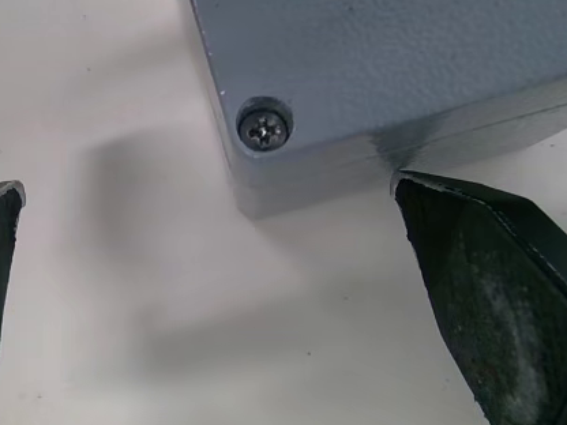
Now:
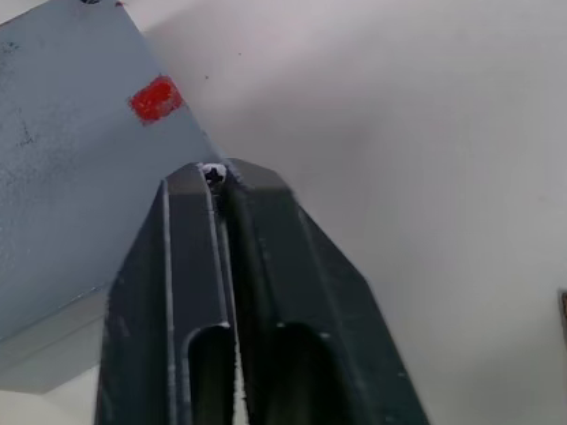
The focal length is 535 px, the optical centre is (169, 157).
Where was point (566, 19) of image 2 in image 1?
out of view
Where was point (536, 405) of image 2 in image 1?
out of view
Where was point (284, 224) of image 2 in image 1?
on the gripper
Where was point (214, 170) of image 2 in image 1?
on the gripper
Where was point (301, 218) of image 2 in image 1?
on the gripper
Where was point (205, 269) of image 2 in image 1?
on the gripper
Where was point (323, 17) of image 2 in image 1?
out of view
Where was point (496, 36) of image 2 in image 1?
out of view
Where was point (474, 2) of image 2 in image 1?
out of view
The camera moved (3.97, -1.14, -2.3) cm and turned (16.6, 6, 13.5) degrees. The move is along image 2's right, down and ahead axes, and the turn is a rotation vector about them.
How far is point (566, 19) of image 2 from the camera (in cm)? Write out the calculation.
Match in image 1: out of view, so can't triangulate
Estimated depth ≈ 18.2 cm
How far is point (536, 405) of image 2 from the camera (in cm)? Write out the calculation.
Match in image 1: out of view, so can't triangulate
Estimated depth ≈ 13.1 cm
